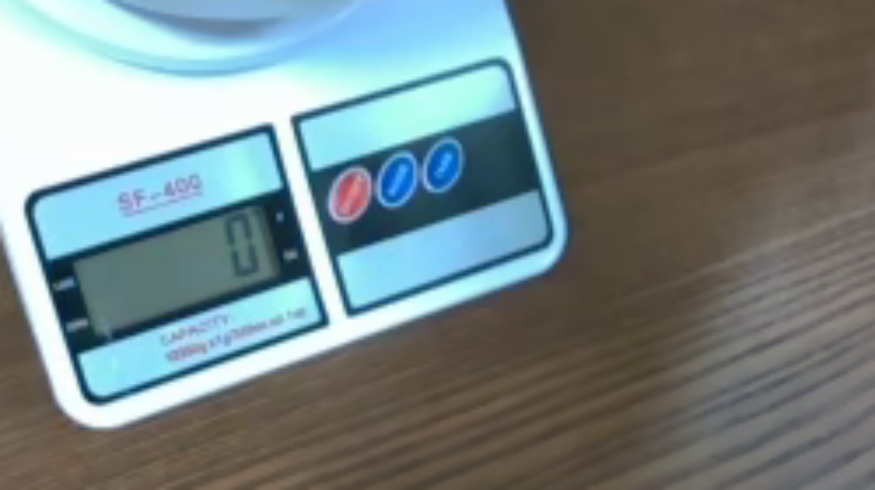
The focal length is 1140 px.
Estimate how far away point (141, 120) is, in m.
0.286
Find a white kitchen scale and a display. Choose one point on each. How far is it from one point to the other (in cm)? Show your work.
White kitchen scale: pixel (271, 183), depth ≈ 29.7 cm
Display: pixel (162, 274), depth ≈ 28.8 cm
Difference in the image plane ≈ 3.6 cm
Depth difference = 29.7 − 28.8 = 0.9 cm
Straight-line distance = √(difference in the image plane² + depth difference²) = √(3.6² + 0.9²) = 3.7 cm
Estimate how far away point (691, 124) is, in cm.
36.0
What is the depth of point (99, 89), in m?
0.284
